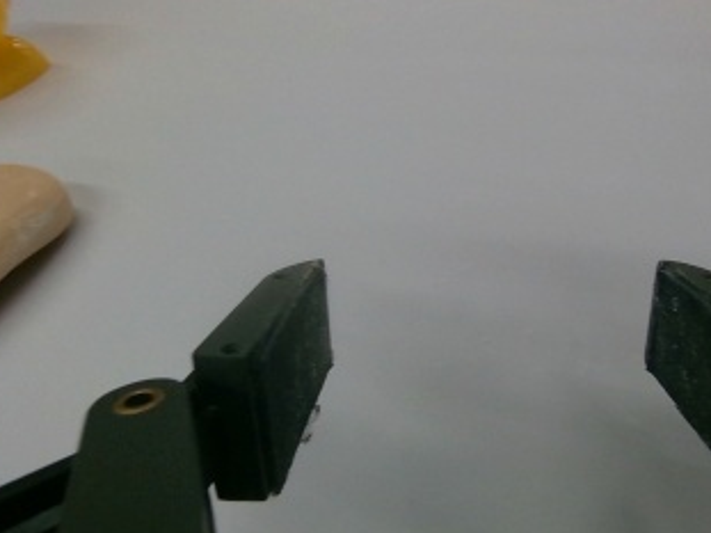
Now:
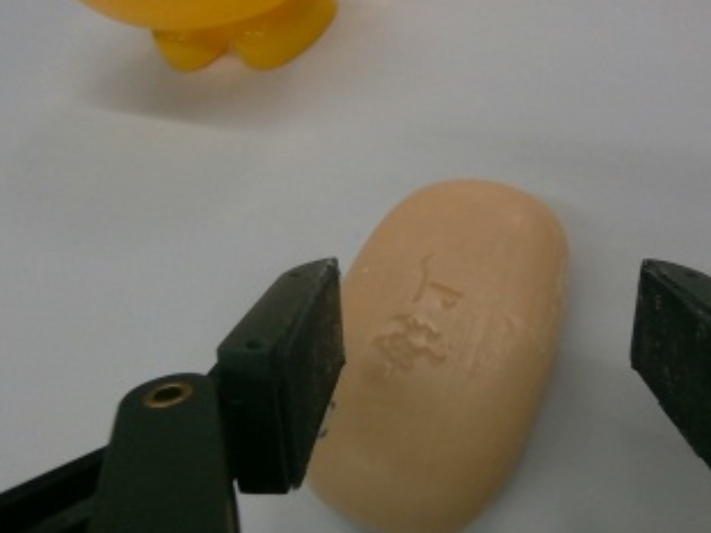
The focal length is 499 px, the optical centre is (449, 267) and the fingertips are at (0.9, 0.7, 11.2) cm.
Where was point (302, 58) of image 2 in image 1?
[3, 103]
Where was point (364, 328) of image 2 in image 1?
out of view
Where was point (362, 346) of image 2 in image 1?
out of view
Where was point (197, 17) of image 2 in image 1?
out of view
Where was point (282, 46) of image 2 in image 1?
out of view
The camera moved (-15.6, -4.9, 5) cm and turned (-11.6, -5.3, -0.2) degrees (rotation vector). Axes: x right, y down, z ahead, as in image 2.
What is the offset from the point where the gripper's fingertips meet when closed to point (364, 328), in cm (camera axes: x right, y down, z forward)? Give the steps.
Match in image 1: out of view, so can't triangulate
Depth by eye ≈ 12.0 cm
Right of the camera = (x - centre x) × depth / focal length = (364 - 449) × 12.0 / 499 = -2.0 cm
Down from the camera = (y - centre y) × depth / focal length = (328 - 267) × 12.0 / 499 = 1.5 cm
Offset = (right, down, depth) - fingertips = (-2.0, 1.5, 12.0) - (0.9, 0.7, 11.2) = (-2.9, 0.8, 0.8) cm
Between the fingers? maybe
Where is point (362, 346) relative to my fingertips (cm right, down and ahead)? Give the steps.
Match in image 1: out of view, so can't triangulate
Depth by eye ≈ 11.9 cm
Right of the camera = (x - centre x) × depth / focal length = (362 - 449) × 11.9 / 499 = -2.1 cm
Down from the camera = (y - centre y) × depth / focal length = (346 - 267) × 11.9 / 499 = 1.9 cm
Offset = (right, down, depth) - fingertips = (-2.1, 1.9, 11.9) - (0.9, 0.7, 11.2) = (-3.0, 1.2, 0.7) cm
Between the fingers? maybe
